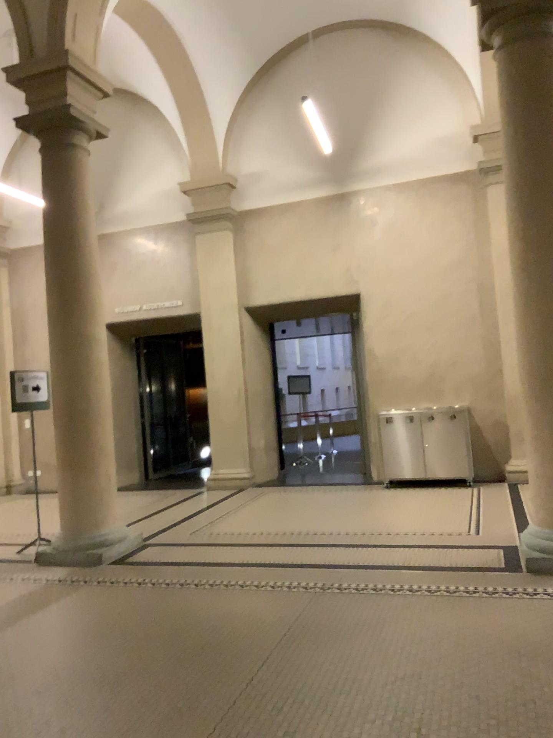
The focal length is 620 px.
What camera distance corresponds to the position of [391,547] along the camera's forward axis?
4984 millimetres

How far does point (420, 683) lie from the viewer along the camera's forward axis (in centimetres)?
292

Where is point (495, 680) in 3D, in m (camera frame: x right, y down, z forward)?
(1.04, 1.51, 2.92)

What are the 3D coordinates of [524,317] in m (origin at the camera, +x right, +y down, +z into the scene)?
(1.92, -0.34, 4.76)

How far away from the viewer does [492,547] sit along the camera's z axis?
15.7ft

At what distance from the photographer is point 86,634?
385 cm

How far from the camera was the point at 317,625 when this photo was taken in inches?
145

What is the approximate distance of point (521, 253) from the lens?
4.67 m

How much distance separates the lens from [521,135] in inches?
182

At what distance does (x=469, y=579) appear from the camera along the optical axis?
4.30m

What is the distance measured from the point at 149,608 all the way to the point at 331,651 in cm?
148

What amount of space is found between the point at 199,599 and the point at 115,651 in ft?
2.82

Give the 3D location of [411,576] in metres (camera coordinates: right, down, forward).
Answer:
(0.98, 1.55, 4.43)

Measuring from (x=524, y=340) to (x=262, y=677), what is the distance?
3168 millimetres

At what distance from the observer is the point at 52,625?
13.3 ft
